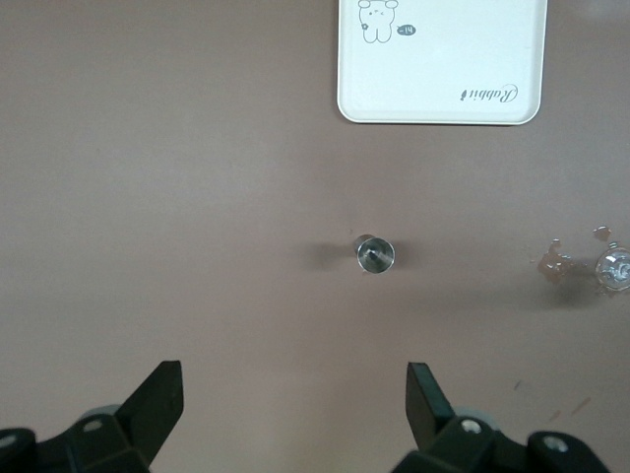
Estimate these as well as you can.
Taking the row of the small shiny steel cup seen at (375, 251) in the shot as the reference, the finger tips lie below it.
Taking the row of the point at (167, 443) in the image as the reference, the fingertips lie above it.
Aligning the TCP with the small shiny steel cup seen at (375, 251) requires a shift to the right.
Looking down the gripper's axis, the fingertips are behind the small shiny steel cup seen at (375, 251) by 0.348 metres.
